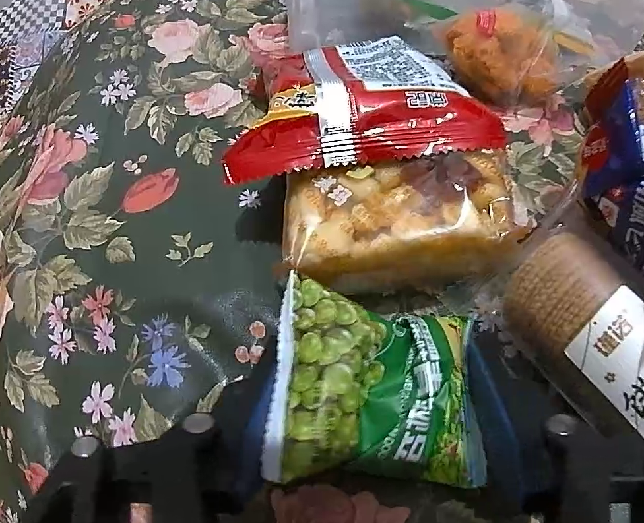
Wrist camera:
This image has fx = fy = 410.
Which of these two is further from the camera: the spot at pixel (151, 415), the green crinkly pea packet located at (372, 397)?
=> the spot at pixel (151, 415)
Find the distance between the spot at pixel (438, 494) and the green crinkly pea packet located at (372, 397).
=> approximately 0.04 m
What distance is the spot at pixel (584, 383) from the camera at?
=> approximately 0.09 m
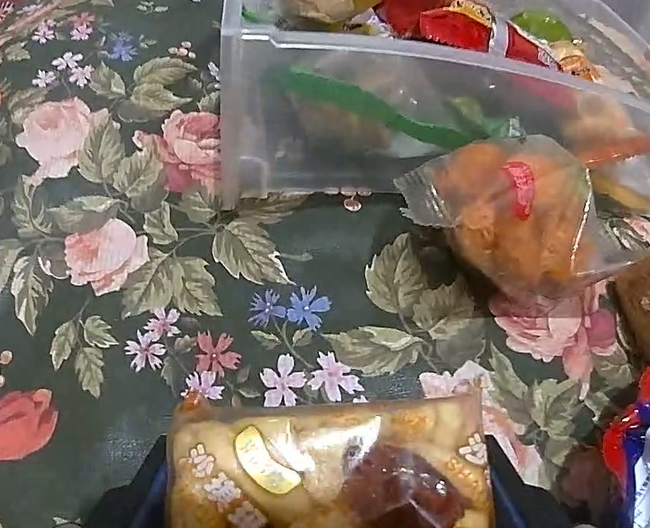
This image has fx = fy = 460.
Which of these two is further from the camera: the spot at pixel (569, 148), the spot at pixel (381, 324)?
=> the spot at pixel (569, 148)
Find the distance between the floral-covered tabletop located at (43, 257) and the spot at pixel (280, 188).
=> approximately 0.09 m
What distance is the floral-covered tabletop located at (43, 257) from the camera at?
=> approximately 0.15 m
